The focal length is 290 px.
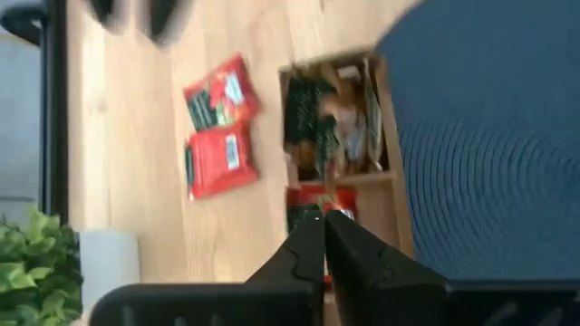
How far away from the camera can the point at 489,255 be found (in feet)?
0.664

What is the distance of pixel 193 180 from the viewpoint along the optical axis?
0.284m

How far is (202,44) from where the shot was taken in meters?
0.309

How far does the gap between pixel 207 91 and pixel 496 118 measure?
0.252m

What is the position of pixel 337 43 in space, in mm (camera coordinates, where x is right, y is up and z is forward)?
(40, 110, 262)

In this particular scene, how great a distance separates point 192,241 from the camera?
0.283 m

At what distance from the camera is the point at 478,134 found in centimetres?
21.3

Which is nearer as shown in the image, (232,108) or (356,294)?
(356,294)

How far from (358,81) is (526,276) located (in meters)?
0.174

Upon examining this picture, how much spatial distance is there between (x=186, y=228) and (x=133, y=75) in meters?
0.191

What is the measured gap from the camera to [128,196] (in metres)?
0.316

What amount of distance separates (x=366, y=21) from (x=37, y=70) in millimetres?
405

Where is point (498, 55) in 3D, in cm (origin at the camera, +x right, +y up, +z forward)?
(15.3, 8.2, 21.6)

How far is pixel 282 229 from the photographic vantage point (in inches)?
10.12

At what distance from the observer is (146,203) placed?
0.307 metres

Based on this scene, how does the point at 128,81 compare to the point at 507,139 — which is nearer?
the point at 507,139

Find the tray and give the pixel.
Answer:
(391, 136)

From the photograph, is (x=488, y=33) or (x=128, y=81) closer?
(x=488, y=33)
